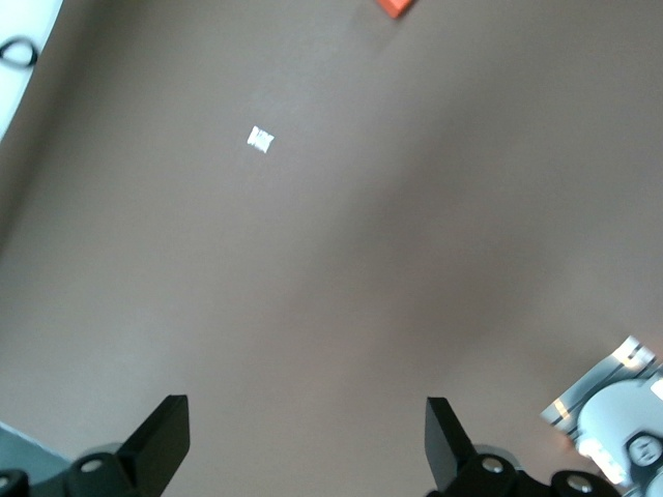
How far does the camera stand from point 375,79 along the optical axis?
1.671 ft

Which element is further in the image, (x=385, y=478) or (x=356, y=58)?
(x=385, y=478)

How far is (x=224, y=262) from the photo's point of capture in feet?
1.946

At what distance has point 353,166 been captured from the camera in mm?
545

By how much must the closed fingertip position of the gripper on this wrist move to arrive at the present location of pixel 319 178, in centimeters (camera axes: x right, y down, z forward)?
(-1.1, -16.4, 38.7)

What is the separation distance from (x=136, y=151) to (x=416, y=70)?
1.266ft

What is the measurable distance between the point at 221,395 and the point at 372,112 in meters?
0.509

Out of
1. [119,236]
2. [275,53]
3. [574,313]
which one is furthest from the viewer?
[574,313]

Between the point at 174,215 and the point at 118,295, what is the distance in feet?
0.534

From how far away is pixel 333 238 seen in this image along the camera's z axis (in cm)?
58.0

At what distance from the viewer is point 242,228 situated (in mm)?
576

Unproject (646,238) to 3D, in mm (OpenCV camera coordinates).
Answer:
(453, -21, 578)

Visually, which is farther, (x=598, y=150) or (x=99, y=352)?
(x=99, y=352)

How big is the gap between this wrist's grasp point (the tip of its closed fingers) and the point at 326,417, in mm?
568

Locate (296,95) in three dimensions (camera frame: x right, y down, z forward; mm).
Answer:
(-49, -203, 516)

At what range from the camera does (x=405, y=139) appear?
21.01 inches

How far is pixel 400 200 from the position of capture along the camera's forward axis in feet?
1.841

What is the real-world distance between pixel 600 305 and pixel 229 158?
59.5 centimetres

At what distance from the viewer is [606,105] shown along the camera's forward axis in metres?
0.517

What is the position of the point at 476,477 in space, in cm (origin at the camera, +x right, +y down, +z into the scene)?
(3.5, 5.6, 9.9)

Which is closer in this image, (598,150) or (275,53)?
(275,53)

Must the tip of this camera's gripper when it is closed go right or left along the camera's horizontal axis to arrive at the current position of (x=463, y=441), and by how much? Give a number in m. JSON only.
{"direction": "right", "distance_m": 0.048}

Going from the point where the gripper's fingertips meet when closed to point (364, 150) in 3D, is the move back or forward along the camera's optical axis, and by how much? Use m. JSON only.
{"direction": "forward", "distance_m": 0.375}

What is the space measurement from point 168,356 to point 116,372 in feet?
0.315

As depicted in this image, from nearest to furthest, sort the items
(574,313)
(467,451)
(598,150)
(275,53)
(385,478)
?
(467,451)
(275,53)
(598,150)
(574,313)
(385,478)

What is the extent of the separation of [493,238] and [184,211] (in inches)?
17.47

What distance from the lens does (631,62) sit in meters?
0.500
